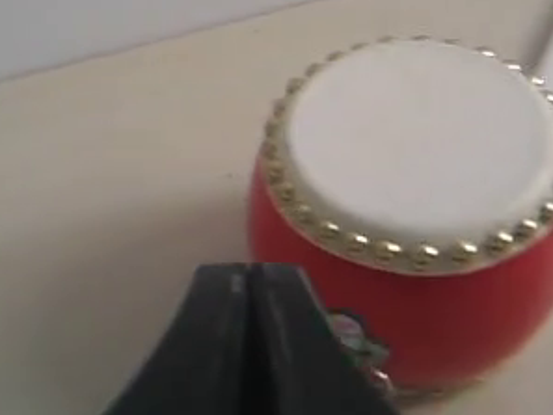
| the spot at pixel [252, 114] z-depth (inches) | 21.0 |
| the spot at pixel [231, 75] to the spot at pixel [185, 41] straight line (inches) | 1.9 |
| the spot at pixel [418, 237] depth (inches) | 13.3 |
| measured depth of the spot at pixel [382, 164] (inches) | 14.0 |
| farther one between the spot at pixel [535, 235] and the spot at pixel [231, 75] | spot at pixel [231, 75] |
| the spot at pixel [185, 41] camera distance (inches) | 22.9 |
